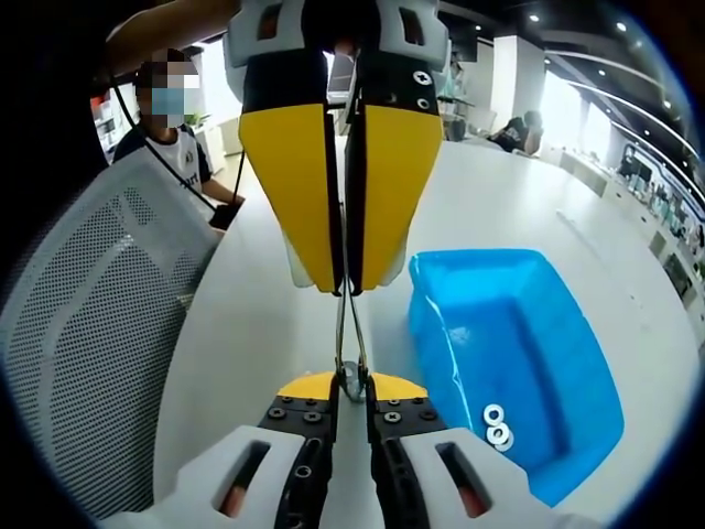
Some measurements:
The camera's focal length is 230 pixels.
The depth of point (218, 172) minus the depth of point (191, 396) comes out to 249.3 centimeters.
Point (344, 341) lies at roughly 15.8 centimeters from the camera.
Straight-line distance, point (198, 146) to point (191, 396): 85.4 centimeters.
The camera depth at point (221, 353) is 14.5 centimeters.
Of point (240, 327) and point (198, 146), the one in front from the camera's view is point (240, 327).
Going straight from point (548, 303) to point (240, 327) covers 24.2 centimeters.
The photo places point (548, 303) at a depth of 13.3 centimeters.
